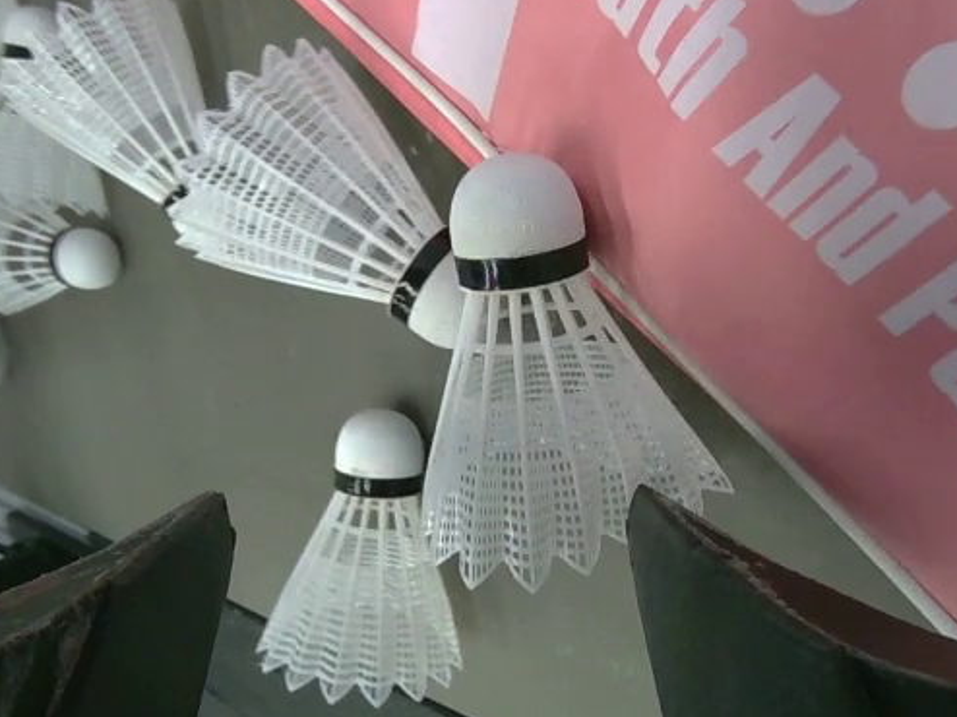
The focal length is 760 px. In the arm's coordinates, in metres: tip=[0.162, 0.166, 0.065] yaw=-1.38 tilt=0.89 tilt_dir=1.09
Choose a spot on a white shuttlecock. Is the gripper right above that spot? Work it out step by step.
White shuttlecock: pixel (363, 609)
Where the gripper would land: (467, 487)
Error right in the picture ~ -0.051 m
Error up in the picture ~ -0.063 m
Picture right, in the arm's axes = (cos(yaw), sin(yaw)) = (cos(-1.38), sin(-1.38)) = (0.190, -0.982)
Picture up, in the arm's axes = (-sin(yaw), cos(yaw)) = (0.982, 0.190)
Move = error right * picture right + error up * picture up = -0.051 * (0.190, -0.982) + (-0.063) * (0.982, 0.190) = (-0.072, 0.038) m
Target = tip + move = (0.162, 0.166) + (-0.072, 0.038) = (0.090, 0.204) m
Distance to move = sqrt((-0.072)**2 + 0.038**2) = 0.081 m
Lined up (within 0.02 m)? 0.081 >= 0.02, so no
